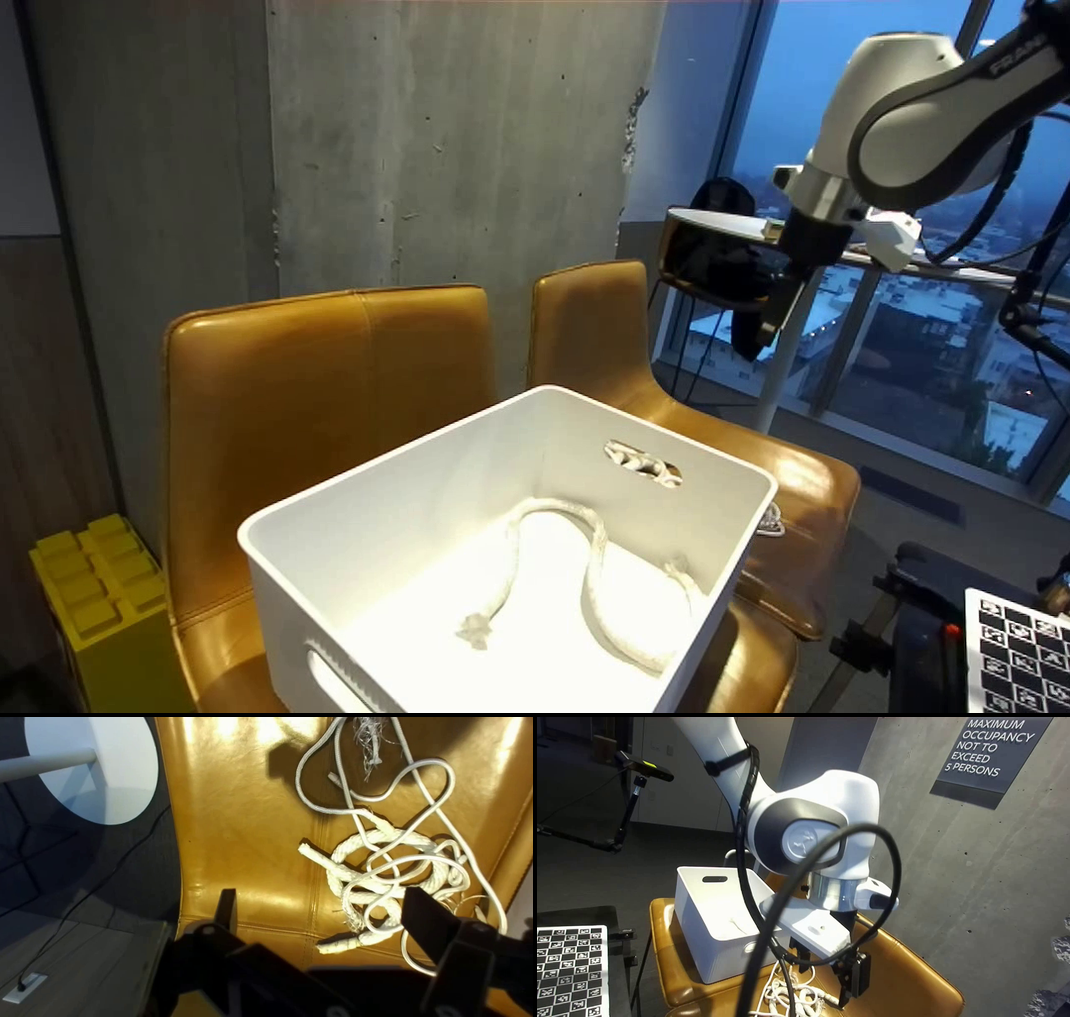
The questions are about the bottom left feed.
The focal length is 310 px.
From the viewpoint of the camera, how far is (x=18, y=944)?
1.581m

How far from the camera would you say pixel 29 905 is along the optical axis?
175.5 cm

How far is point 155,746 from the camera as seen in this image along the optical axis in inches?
44.93

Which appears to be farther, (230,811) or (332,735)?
(230,811)

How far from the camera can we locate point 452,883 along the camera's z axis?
383mm

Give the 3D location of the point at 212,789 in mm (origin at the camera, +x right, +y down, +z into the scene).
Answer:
(-72, -106, 417)

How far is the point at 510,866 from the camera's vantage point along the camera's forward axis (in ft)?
1.182

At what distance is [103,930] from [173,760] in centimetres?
154.4

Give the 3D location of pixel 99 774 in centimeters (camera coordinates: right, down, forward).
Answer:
(-68.0, -38.2, 124.9)

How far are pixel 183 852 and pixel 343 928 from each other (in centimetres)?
26.8

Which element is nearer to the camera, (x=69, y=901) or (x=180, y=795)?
(x=180, y=795)

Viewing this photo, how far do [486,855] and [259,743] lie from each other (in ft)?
1.011

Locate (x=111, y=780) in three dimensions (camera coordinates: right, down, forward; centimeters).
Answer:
(-62.7, -35.3, 124.9)

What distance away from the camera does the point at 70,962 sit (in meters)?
1.474

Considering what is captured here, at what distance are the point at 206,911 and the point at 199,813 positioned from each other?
0.158 m

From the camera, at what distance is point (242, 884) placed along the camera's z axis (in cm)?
47.5

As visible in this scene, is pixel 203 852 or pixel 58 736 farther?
pixel 58 736

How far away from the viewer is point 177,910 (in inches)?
58.88

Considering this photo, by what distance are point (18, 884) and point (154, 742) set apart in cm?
124.9

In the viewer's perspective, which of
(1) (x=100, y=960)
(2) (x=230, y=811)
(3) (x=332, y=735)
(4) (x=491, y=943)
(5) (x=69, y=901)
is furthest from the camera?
(5) (x=69, y=901)

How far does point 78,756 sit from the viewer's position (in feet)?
3.798

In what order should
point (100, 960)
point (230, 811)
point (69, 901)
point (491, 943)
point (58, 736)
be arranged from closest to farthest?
point (491, 943)
point (230, 811)
point (58, 736)
point (100, 960)
point (69, 901)

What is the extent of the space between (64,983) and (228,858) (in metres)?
1.349
